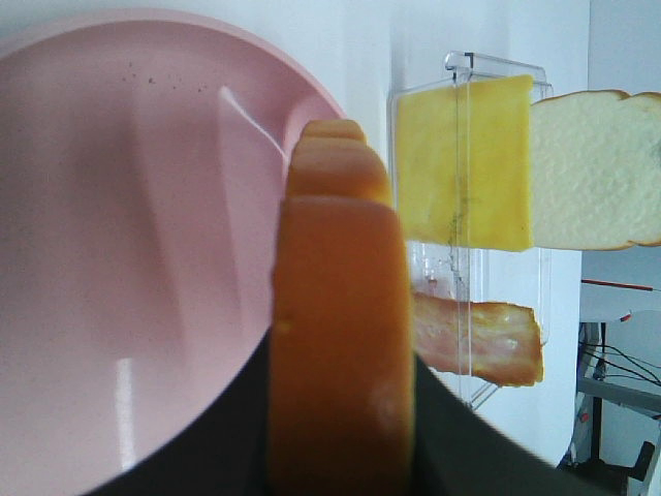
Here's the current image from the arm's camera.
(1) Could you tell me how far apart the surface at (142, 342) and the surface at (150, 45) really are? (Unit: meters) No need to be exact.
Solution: 0.10 m
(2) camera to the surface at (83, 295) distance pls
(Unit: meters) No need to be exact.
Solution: 0.17 m
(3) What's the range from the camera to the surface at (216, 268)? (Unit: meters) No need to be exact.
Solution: 0.20 m
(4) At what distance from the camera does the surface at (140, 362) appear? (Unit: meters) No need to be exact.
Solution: 0.18 m
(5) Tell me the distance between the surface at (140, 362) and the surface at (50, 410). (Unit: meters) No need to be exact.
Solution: 0.03 m
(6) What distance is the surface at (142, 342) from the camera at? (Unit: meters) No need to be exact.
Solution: 0.18 m
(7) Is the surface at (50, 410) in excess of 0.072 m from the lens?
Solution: yes
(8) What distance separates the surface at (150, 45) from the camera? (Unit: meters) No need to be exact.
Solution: 0.16 m
